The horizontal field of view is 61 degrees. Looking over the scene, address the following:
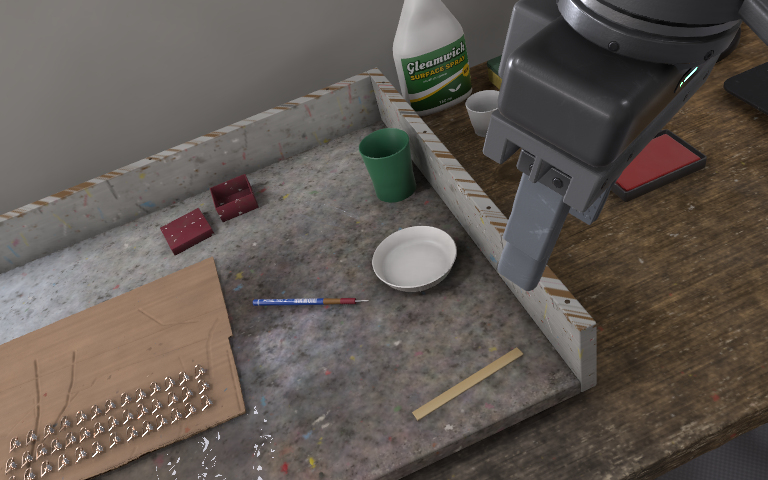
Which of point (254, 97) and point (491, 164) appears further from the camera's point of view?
point (254, 97)

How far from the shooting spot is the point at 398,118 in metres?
0.820

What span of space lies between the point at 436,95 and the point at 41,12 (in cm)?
55.0

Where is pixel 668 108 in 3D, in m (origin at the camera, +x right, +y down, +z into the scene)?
(0.111, -0.051, 0.254)

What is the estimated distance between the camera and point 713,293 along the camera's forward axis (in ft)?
2.086

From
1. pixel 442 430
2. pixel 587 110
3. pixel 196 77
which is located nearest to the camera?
pixel 587 110

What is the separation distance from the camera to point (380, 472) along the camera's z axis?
540 mm

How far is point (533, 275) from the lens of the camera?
0.308 m

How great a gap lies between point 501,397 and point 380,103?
0.470m

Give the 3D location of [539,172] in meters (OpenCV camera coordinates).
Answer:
(0.058, -0.025, 0.242)

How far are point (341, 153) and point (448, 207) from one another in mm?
201

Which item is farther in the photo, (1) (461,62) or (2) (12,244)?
(1) (461,62)

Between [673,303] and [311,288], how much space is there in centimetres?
37.1

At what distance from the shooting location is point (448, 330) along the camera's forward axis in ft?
2.068

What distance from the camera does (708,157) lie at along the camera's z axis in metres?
0.774

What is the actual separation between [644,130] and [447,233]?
458mm

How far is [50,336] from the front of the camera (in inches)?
29.36

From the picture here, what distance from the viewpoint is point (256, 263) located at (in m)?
0.763

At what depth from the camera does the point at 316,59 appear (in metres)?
1.053

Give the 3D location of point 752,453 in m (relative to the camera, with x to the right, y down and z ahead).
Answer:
(0.689, 0.399, 1.216)

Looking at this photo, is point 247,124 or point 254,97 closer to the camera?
point 247,124

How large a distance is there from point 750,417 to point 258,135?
64.6cm

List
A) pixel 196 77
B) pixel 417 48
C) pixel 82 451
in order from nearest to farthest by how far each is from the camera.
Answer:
1. pixel 82 451
2. pixel 417 48
3. pixel 196 77
